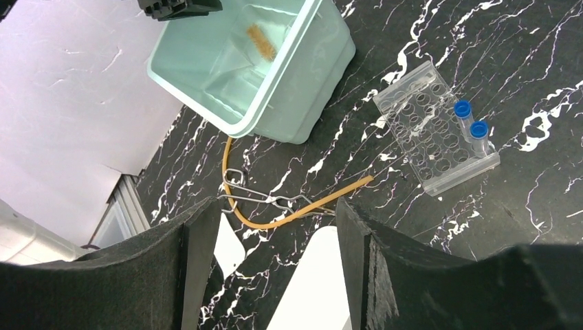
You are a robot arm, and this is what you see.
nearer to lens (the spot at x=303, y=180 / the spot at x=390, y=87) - The spot at x=390, y=87
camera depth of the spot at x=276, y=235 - 17.8 in
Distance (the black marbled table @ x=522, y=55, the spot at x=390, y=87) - 5.4 in
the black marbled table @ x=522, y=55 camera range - 12.4 in
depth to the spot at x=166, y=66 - 19.8 in
